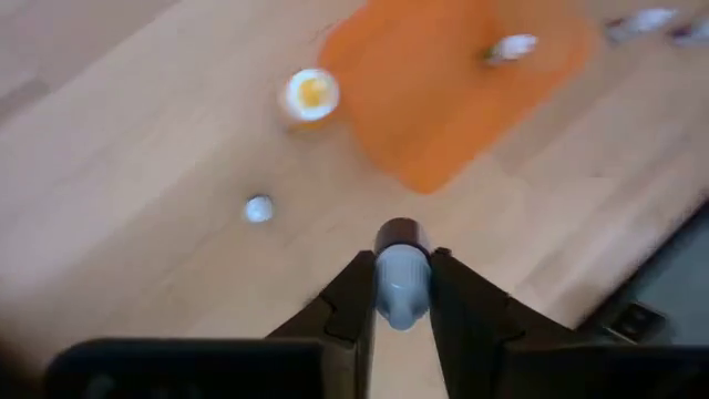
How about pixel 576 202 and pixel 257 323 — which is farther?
pixel 576 202

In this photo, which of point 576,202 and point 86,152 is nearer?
point 86,152

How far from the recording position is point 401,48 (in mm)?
296

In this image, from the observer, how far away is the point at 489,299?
71mm

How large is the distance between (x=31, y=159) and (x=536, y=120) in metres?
0.409

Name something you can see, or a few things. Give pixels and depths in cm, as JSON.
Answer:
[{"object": "tiny pale-capped food coloring bottle", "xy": [400, 276], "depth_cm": 9.3}]

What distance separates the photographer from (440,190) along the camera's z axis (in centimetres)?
32.5

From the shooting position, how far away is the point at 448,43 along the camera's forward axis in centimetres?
30.6

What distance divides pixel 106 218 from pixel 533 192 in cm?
36.9

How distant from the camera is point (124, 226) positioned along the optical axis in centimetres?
26.2

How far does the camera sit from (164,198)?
0.874 feet

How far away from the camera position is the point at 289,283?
30.2 cm

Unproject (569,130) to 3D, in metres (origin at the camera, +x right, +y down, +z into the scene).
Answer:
(0.211, -0.073, 0.354)

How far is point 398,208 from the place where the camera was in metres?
0.317

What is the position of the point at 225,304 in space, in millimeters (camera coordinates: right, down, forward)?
(-107, 82, 290)

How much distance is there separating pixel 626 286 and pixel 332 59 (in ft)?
1.329

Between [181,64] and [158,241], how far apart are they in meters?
0.131

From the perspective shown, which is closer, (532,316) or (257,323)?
(532,316)
